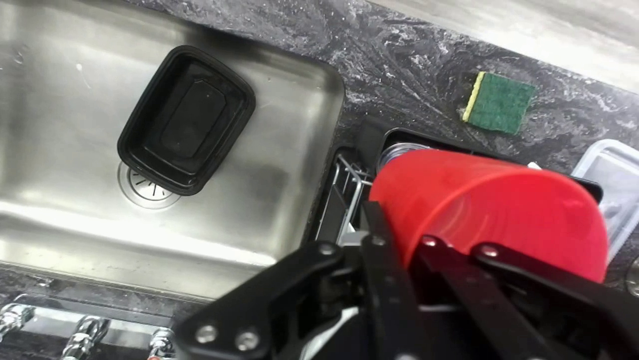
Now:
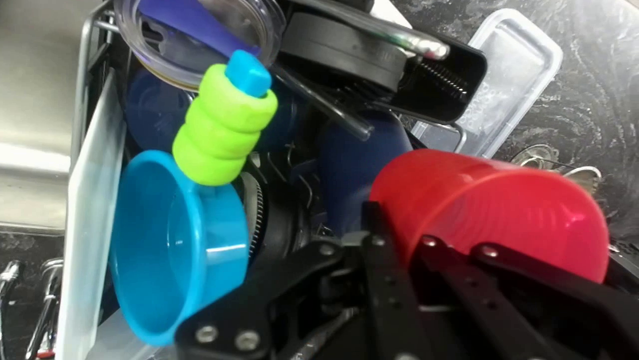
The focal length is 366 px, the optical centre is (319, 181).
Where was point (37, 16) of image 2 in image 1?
[257, 160]
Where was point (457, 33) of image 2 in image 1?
[565, 158]
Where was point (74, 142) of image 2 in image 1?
hidden
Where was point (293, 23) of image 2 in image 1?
hidden
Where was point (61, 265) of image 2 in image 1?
hidden
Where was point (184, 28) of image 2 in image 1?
hidden
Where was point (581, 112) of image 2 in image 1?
out of view
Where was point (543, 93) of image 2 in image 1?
out of view
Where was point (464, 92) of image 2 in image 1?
hidden
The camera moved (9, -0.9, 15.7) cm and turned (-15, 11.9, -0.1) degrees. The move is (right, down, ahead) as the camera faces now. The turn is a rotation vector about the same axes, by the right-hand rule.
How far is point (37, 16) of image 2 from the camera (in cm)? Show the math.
In image 1: (257, 160)
Lens distortion: small
With the camera's turn undone = (257, 160) rotated by (15, -11.9, 0.1) degrees = (169, 55)
Disparity in x = 169 − 37 = 132 px
Pixels from centre = 169 − 319 = -150 px
Depth = (focal length × move right − pixels from centre × move ahead) / disparity = (366 × 9 − (-150) × 15.7) / 132 = (3294 − (-2355)) / 132 = 5649 / 132 = 42.8 cm
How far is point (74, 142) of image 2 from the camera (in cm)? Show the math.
In image 1: hidden, so can't triangulate
Estimated depth ≈ 22.5 cm
